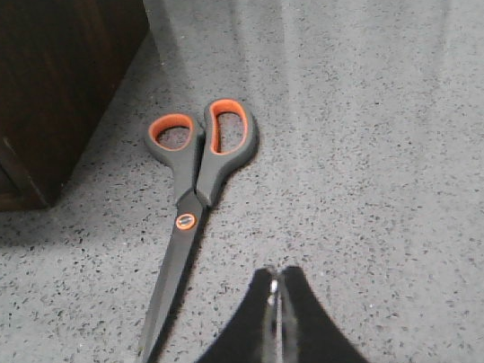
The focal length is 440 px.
Q: Please report the left/right offset of the dark wooden box at (66, 31) from the gripper. Use centimetres.
A: left by 13.7 centimeters
Q: Along the approach axis only, how far from the fingertips to the dark wooden box at (66, 31) in centimetres?
A: approx. 21.1 centimeters
